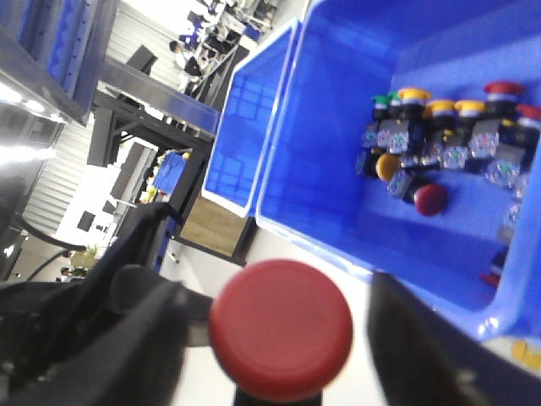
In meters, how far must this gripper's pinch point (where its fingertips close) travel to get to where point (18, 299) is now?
0.120

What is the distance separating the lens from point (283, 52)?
2.558 ft

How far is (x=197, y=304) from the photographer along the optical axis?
0.168 m

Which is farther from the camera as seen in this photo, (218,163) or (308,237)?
(218,163)

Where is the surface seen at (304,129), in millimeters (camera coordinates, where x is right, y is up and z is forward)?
(54, 92, 605)

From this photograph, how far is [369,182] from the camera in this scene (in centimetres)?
62.9

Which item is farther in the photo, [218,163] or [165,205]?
[218,163]

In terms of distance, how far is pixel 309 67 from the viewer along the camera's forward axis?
60.0 centimetres

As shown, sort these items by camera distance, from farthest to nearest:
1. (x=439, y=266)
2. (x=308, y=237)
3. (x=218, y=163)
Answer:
(x=218, y=163) > (x=439, y=266) > (x=308, y=237)

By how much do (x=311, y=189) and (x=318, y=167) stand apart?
34 mm

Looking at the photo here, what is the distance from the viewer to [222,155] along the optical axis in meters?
1.030

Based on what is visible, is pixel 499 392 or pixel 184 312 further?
pixel 184 312

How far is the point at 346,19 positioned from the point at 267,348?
574mm

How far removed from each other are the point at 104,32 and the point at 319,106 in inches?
23.98

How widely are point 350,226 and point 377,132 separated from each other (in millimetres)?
146

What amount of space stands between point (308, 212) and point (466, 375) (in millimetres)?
549

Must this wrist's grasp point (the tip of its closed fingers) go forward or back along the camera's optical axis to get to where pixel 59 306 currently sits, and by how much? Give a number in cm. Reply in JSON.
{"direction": "forward", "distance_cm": 5.2}

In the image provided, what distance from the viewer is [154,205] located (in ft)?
0.709

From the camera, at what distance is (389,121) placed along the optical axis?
57.1 cm

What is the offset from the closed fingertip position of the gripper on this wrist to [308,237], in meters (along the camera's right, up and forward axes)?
(0.038, -0.013, 0.311)

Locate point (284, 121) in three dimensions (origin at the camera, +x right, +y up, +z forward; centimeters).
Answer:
(2.4, 10.3, 59.5)

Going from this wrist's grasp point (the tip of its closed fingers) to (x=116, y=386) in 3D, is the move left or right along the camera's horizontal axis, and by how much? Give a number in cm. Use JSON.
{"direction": "left", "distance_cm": 2.8}

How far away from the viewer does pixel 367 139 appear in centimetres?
61.3

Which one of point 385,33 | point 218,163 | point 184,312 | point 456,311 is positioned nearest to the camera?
point 184,312

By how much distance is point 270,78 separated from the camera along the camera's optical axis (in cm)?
94.6

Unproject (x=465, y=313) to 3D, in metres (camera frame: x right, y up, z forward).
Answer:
(0.107, -0.065, 0.227)

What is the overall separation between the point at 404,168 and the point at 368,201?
106 mm
